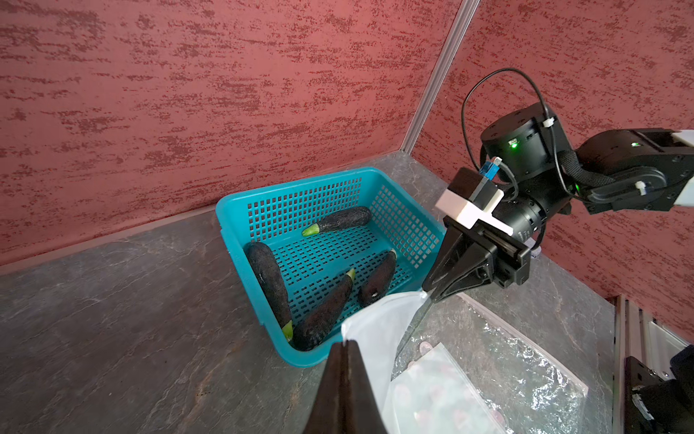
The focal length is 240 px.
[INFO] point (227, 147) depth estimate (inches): 18
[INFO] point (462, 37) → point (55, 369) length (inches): 41
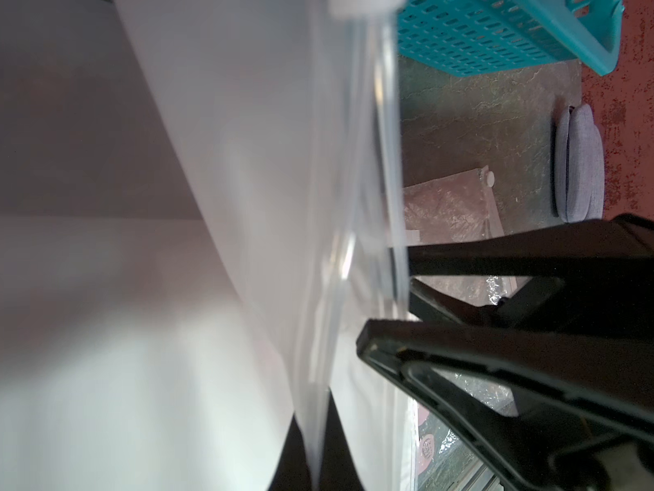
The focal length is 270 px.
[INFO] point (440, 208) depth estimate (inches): 11
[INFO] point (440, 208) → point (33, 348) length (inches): 11
